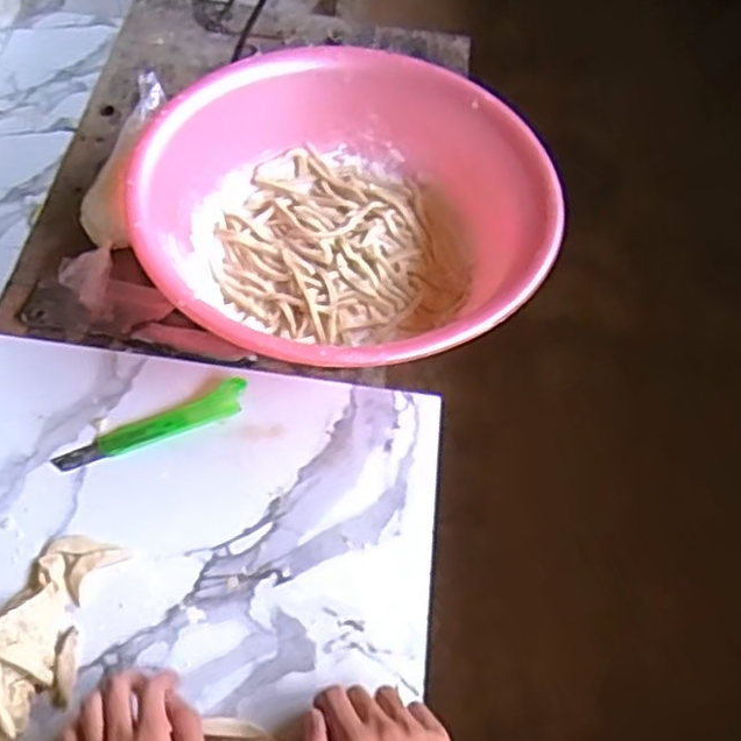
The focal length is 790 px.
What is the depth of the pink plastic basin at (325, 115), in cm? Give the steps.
Edge pixels: (124, 207), (566, 207)
True size across the view ≈ 45.7 cm
Size in pixels = 566 − 124 = 442 px
Distance = focal length × true size / size in pixels = 790 × 45.7 / 442 = 81.7 cm
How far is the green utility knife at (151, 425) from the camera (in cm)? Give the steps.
Edge pixels: (58, 470), (246, 387)
True size across the view ≈ 19.1 cm
Size in pixels = √((246 − 58)² + (470 − 387)²) = 206 px
Distance = focal length × true size / size in pixels = 790 × 19.1 / 206 = 73.2 cm
